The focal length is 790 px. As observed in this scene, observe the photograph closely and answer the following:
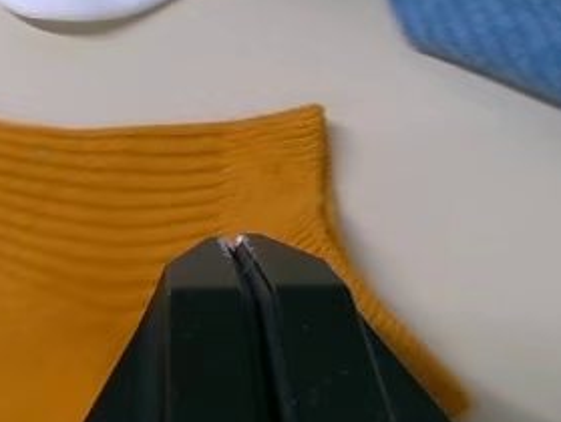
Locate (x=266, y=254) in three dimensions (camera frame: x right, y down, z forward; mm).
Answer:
(-2, 5, 87)

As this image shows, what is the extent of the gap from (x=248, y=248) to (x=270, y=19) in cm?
9.5

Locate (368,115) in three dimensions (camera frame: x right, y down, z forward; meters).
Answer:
(0.017, -0.019, 0.157)

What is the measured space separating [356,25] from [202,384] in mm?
119

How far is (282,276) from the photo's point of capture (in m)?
0.080

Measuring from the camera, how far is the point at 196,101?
16.5cm

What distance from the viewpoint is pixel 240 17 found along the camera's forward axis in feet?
0.574

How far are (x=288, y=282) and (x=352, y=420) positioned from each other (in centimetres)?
1.7

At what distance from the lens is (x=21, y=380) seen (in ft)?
0.433

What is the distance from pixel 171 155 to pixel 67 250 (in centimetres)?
2.7

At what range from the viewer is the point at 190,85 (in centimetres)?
16.7

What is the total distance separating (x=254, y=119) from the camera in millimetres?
154

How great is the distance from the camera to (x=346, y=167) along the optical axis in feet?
0.494

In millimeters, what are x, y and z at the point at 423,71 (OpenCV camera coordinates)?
(28, -28, 161)

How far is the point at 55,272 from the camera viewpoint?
0.143m

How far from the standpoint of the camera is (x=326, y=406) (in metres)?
0.065

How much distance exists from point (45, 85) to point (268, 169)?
6.2 cm

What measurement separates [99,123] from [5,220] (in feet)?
0.101
